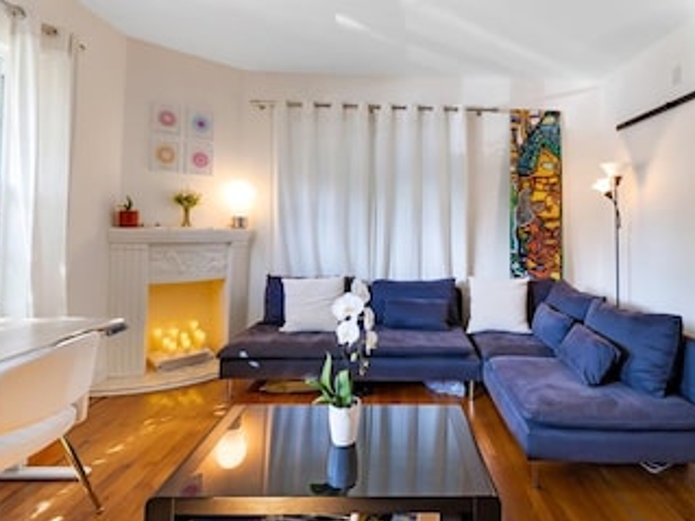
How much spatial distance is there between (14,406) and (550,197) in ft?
12.8

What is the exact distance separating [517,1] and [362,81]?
1799mm

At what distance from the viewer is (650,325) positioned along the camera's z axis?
89.7 inches

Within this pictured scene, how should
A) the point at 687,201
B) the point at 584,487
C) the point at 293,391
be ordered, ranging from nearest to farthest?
the point at 584,487 < the point at 687,201 < the point at 293,391

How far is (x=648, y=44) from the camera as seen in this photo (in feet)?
10.2

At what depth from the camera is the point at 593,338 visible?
2.51m

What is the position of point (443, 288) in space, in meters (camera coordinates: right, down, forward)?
(0.84, 0.21, 3.92)

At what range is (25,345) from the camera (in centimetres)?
217

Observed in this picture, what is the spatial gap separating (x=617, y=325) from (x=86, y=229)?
344 cm

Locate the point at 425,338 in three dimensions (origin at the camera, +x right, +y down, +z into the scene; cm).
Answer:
(61, 54, 348)

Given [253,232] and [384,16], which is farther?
[253,232]

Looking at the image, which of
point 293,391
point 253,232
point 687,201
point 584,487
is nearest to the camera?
point 584,487

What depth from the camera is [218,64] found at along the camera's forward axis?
416cm

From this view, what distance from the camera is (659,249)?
10.2 ft

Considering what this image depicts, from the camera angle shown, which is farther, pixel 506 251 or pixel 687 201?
pixel 506 251

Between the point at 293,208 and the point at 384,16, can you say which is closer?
the point at 384,16

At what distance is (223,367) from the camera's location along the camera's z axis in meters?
3.44

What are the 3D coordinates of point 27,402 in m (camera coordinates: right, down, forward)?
(-0.99, 0.43, 1.72)

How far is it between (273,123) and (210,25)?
1023 millimetres

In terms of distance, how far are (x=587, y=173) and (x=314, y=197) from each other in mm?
2464

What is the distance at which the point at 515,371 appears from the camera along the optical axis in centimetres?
270

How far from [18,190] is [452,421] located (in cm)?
263

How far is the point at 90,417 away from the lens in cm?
326
